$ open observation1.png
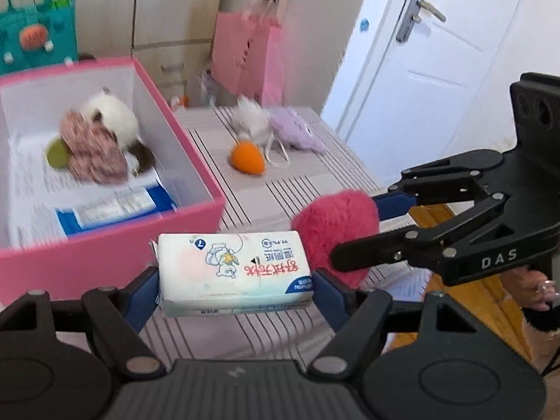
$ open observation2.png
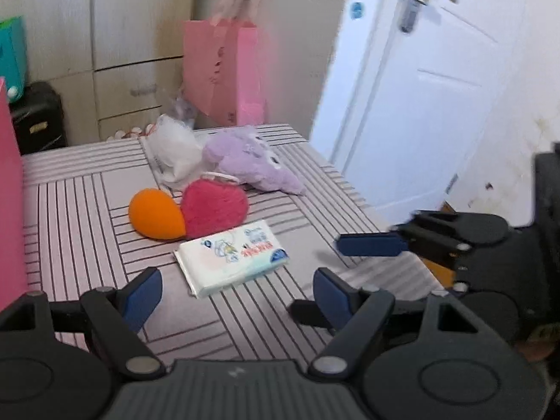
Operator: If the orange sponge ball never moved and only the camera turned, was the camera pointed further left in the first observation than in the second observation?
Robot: yes
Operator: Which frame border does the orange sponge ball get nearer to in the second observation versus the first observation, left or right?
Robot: left
